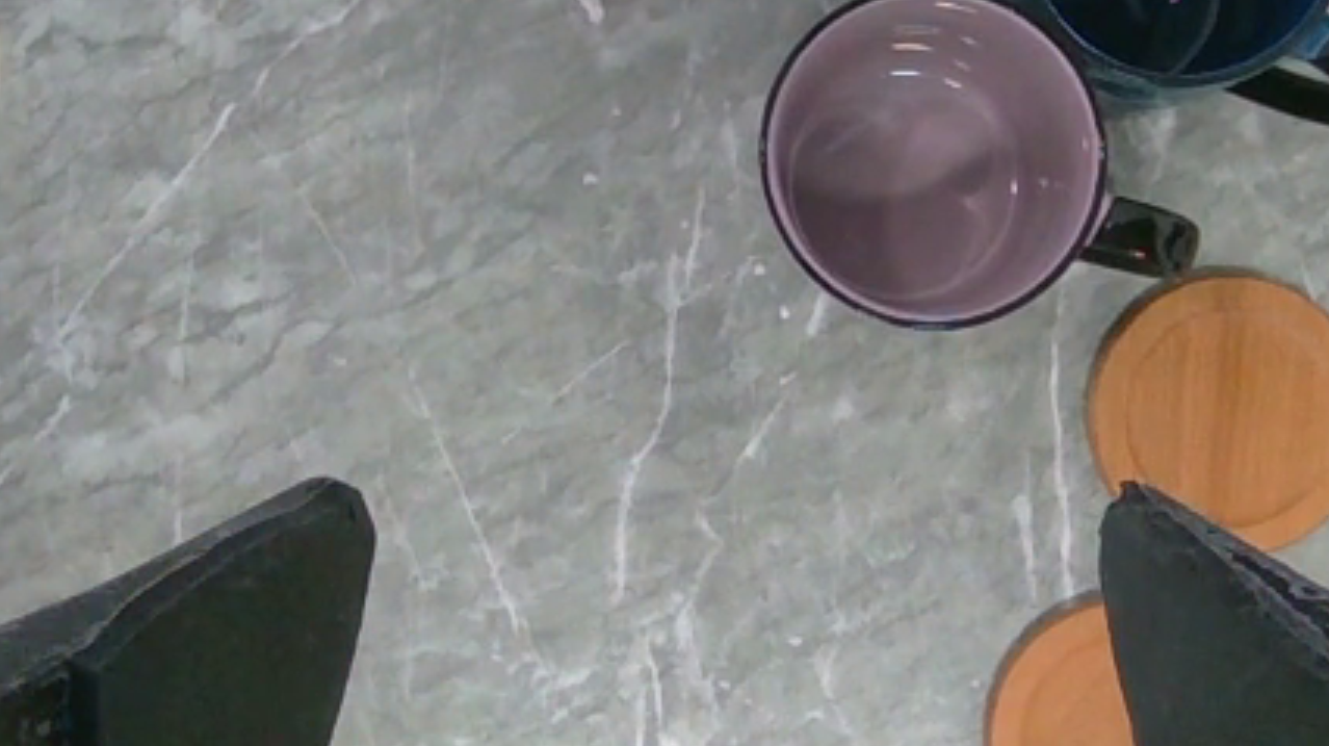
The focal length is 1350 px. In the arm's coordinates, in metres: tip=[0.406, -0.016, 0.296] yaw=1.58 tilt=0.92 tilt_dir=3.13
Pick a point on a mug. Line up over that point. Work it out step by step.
Mug: pixel (943, 201)
Where the gripper would land: (743, 429)
Offset right in the picture: about 0.063 m
Offset up in the picture: about 0.072 m
Picture right, in the arm's axes = (cos(yaw), sin(yaw)) = (cos(1.58), sin(1.58)) = (-0.009, 1.000)
Picture up, in the arm's axes = (-sin(yaw), cos(yaw)) = (-1.000, -0.009)
Move = offset right * picture right + offset up * picture up = 0.063 * (-0.009, 1.000) + 0.072 * (-1.000, -0.009) = (-0.073, 0.062) m
Target = tip + move = (0.406, -0.016) + (-0.073, 0.062) = (0.333, 0.046) m
Distance to move = sqrt((-0.073)^2 + 0.062^2) = 0.096 m
Lined up before moving (within 0.02 m)? 0.096 >= 0.02, so no
